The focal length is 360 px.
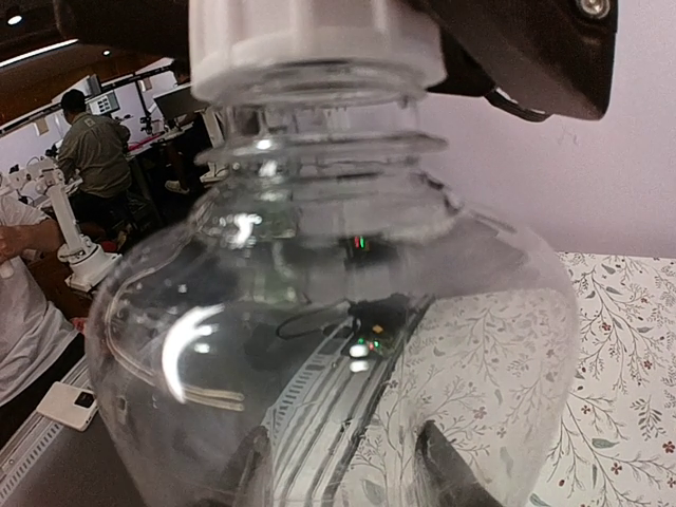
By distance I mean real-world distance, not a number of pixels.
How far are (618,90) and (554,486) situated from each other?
594 millimetres

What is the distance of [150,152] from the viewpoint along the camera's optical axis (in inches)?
125.60

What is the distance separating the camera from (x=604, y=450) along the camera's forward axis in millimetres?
283

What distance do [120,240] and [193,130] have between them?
1.336 meters

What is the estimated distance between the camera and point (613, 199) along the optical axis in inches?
21.18

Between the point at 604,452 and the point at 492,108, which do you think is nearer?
the point at 604,452

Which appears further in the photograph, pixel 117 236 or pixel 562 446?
pixel 117 236

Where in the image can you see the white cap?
[312, 41]

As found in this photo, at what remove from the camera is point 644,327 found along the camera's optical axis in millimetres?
396

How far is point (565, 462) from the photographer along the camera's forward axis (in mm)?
290

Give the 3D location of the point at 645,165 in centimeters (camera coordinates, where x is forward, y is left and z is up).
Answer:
(47.7, -55.7, 15.7)

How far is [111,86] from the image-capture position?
2.725 m

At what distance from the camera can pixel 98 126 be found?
81.13 inches

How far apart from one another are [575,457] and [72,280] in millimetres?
1128

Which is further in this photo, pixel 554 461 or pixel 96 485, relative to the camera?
pixel 96 485

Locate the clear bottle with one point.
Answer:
(338, 349)

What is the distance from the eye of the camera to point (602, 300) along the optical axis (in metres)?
0.466

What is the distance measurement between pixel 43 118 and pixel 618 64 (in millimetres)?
3583

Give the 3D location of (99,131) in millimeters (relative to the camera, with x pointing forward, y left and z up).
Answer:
(2064, 1696, 850)
